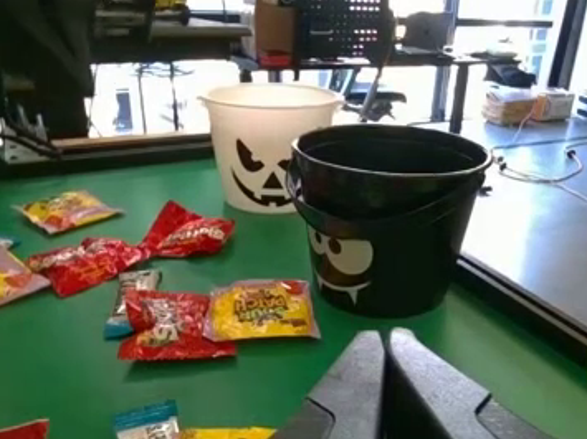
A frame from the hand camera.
Where is the red squarish packet at (186, 235) left-right relative to the gripper fingers, and how far? (Unit: cm) Number only. Positive means right. Answer: -14.9
distance from camera to the red squarish packet at (186, 235)? (Unit: cm) Number only. Answer: 49.0
How far are the gripper fingertips from the black bucket at (377, 177)? (Unit: cm) Number only. Answer: 25.0
